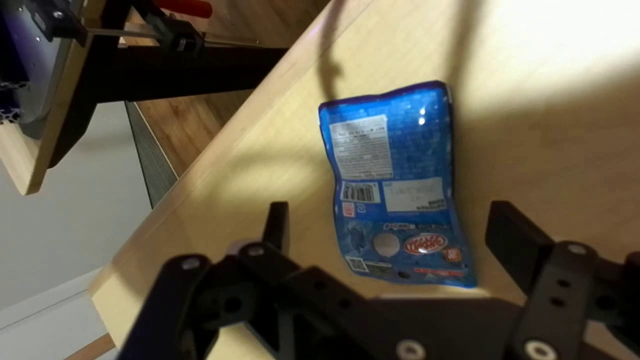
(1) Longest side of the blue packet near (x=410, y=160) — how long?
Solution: About 117 mm, I think.
